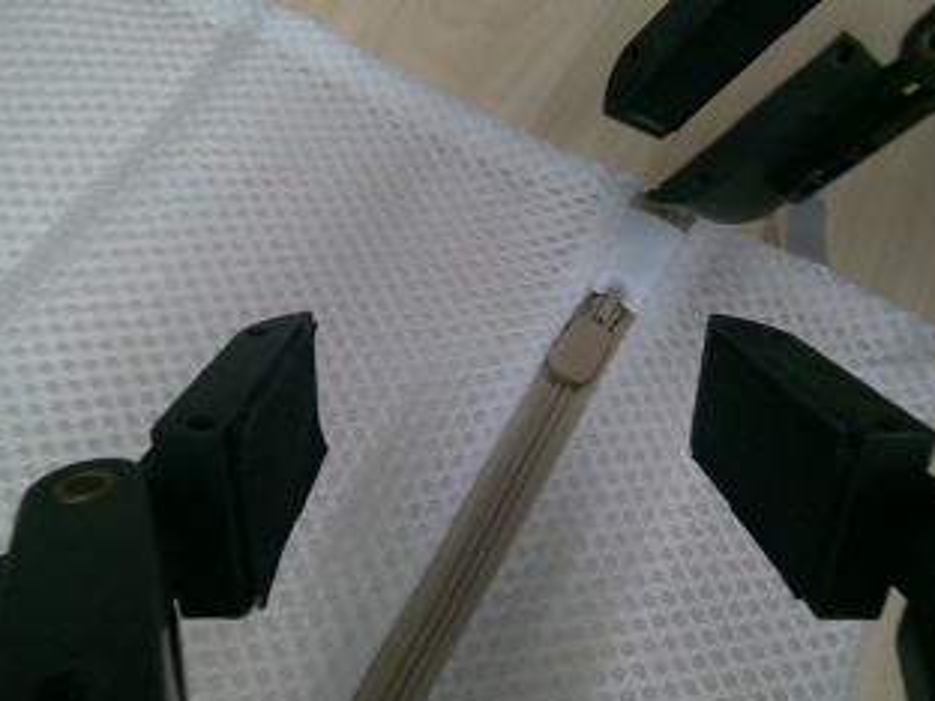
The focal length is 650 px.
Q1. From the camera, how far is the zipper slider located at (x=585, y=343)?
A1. Estimated at 15.3 centimetres.

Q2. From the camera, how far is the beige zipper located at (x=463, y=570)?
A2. Estimated at 13.4 centimetres.

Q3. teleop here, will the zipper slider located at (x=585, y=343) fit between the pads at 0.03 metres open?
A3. Yes.

